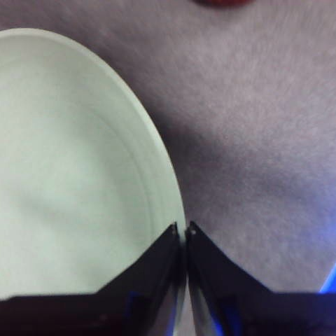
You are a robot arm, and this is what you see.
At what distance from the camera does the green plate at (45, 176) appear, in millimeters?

196

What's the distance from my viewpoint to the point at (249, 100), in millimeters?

213

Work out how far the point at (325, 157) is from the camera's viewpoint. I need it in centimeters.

20.2

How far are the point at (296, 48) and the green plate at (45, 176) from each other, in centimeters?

18.1

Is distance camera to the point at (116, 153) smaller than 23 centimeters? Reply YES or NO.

YES

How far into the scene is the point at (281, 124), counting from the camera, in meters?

0.207

